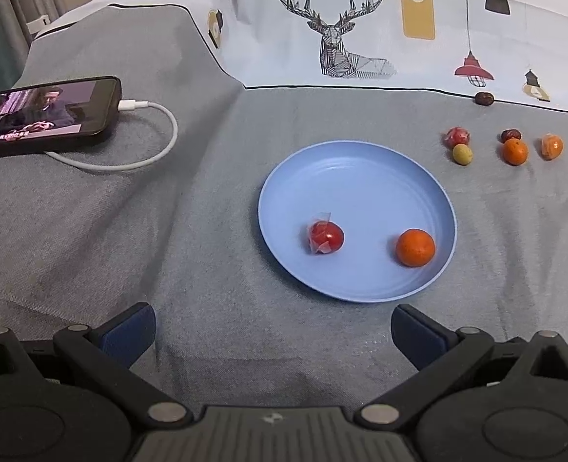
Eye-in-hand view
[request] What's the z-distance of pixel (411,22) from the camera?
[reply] around 521 millimeters
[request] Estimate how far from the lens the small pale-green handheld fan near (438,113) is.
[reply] no small pale-green handheld fan in this image
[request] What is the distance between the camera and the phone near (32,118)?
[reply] around 212 millimeters
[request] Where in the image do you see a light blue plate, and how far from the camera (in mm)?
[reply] (335,167), 400 millimeters
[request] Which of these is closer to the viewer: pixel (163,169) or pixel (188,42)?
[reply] pixel (163,169)
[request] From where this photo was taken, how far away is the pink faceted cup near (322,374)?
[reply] no pink faceted cup in view
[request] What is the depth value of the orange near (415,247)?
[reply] around 317 millimeters
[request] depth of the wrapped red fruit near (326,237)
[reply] around 327 millimeters
